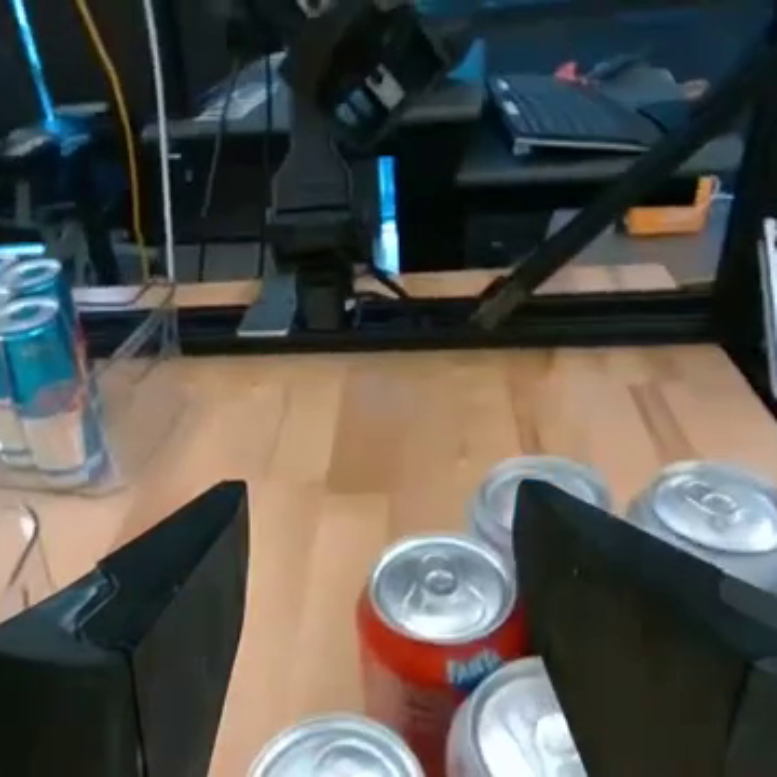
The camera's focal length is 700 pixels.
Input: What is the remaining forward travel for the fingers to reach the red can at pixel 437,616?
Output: 11cm
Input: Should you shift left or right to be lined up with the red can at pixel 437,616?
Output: Right
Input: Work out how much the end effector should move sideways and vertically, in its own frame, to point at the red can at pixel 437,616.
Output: Right by 4cm, down by 11cm
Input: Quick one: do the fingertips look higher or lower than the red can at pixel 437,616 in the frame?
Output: Higher
